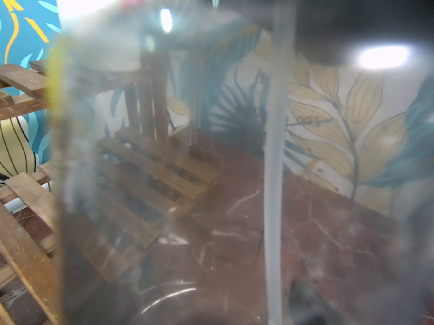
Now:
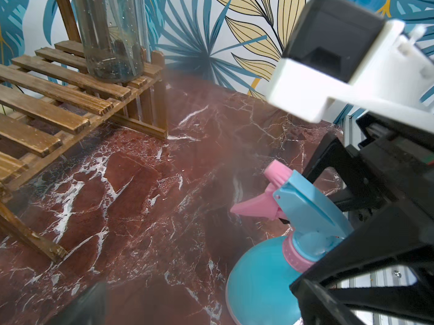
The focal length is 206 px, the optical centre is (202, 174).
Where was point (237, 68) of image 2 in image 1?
[292, 145]
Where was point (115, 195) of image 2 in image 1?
hidden
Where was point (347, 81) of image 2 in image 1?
moved
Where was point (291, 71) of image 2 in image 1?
moved
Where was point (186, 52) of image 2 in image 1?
[238, 123]
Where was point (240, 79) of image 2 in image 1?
[294, 156]
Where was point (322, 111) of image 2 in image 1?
moved
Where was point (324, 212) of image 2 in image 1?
moved
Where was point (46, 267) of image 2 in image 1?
out of view
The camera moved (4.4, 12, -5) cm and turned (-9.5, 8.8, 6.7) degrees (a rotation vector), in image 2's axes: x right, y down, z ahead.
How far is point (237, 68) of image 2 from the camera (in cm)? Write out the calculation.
Match in image 1: (292, 145)
Lens distortion: small, but non-square pixels can throw off triangulation
Depth by eye ~ 68.2 cm
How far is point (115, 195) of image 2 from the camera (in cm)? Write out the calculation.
Match in image 1: hidden, so can't triangulate
Depth by eye ~ 36.1 cm
